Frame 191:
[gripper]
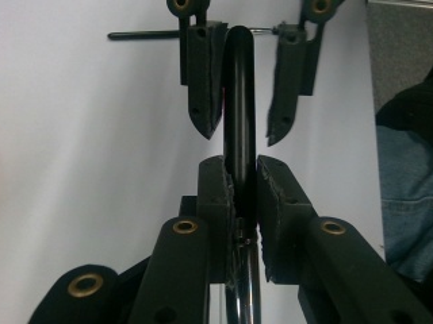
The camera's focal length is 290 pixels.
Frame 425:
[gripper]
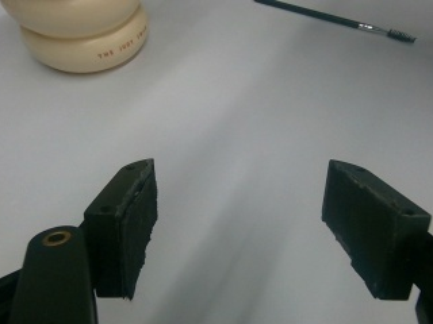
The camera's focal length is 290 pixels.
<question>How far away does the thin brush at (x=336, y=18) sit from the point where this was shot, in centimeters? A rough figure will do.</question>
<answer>31</answer>
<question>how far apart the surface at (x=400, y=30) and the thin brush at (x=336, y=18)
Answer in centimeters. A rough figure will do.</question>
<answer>7</answer>
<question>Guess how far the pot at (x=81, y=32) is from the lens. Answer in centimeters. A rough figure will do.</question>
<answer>21</answer>
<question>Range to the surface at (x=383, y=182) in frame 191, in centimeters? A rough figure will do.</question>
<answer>29</answer>
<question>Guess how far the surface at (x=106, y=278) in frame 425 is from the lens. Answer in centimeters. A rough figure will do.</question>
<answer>7</answer>
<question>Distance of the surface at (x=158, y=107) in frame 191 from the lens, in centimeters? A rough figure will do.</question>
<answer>23</answer>
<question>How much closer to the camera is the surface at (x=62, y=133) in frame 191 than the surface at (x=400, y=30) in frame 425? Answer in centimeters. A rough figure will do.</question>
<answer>9</answer>
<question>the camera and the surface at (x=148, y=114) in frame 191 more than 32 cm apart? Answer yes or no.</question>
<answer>No</answer>
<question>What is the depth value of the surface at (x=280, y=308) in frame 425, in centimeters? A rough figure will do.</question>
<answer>16</answer>
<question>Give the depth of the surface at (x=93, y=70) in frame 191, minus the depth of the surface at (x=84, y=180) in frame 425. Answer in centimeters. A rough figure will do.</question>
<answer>5</answer>
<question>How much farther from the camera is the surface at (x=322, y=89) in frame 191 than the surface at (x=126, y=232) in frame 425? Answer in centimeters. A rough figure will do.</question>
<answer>16</answer>
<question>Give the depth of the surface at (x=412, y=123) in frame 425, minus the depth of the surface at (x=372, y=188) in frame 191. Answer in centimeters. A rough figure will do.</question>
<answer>4</answer>
